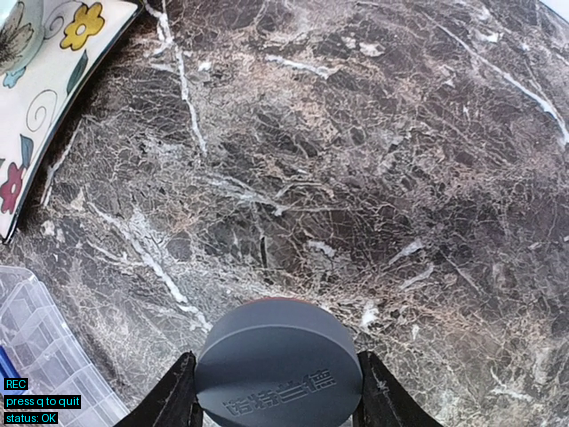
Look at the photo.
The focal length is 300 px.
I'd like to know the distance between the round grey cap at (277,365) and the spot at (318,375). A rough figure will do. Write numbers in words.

Twelve millimetres.

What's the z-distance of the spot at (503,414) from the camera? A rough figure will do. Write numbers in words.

One hundred forty-two millimetres.

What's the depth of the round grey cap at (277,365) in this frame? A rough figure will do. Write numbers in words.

Seventy-seven millimetres.

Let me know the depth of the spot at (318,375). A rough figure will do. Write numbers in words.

Seventy-seven millimetres.

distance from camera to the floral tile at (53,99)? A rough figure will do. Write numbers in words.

One hundred seventy-seven millimetres.

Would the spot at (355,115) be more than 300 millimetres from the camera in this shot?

No.

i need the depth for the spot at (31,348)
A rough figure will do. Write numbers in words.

One hundred seventy-two millimetres.

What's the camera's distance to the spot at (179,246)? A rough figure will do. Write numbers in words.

One hundred seventy-one millimetres.

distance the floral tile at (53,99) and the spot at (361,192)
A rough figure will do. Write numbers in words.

Two hundred twenty-nine millimetres.

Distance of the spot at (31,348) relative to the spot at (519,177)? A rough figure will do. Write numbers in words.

Three hundred eighty-one millimetres.

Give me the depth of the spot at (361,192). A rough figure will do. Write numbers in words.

One hundred sixty-five millimetres.

